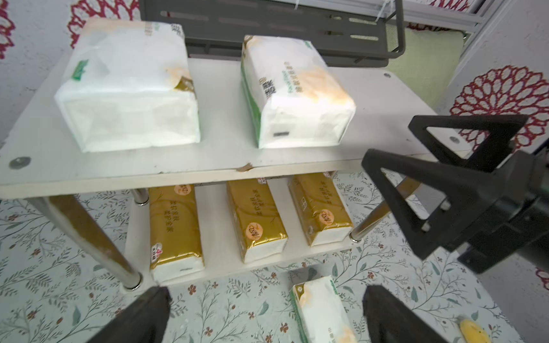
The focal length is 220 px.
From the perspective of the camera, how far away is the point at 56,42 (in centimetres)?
38.3

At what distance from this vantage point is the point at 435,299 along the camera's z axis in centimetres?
51.4

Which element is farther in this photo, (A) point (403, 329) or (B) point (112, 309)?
(B) point (112, 309)

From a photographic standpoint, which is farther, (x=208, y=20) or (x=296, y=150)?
(x=208, y=20)

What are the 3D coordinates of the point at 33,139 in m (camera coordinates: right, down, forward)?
(-0.197, -0.025, 0.173)

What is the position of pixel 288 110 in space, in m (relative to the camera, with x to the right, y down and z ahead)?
(0.011, -0.047, 0.179)

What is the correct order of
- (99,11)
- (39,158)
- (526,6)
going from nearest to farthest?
(39,158) → (99,11) → (526,6)

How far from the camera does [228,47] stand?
36.7cm

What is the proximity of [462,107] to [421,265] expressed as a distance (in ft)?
1.457

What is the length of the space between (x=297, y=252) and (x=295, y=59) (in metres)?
0.353

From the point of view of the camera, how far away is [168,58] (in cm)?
18.0

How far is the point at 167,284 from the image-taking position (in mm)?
371

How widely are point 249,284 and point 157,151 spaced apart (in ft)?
1.200

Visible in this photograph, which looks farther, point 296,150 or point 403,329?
point 296,150

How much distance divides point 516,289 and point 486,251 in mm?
692

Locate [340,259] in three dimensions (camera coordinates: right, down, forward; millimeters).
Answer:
(162, 203, 529)

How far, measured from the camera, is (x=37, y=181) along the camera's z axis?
0.153 metres

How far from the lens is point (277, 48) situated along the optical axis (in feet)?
0.744

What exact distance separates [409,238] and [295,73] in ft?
0.508

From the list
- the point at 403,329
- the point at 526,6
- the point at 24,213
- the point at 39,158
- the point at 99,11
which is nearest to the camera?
the point at 403,329

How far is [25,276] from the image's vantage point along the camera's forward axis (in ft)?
1.275

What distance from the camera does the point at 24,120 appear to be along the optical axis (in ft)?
0.605
